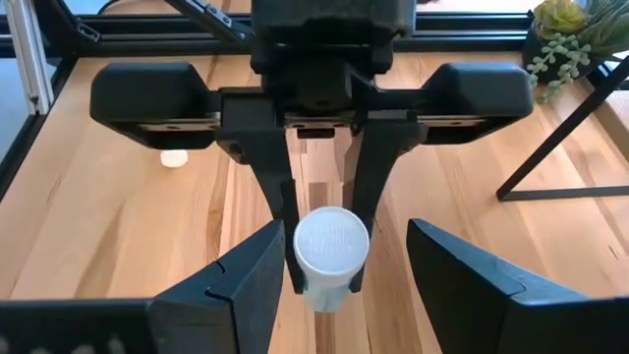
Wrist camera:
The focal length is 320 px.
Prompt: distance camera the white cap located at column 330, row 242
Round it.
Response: 0.11 metres.

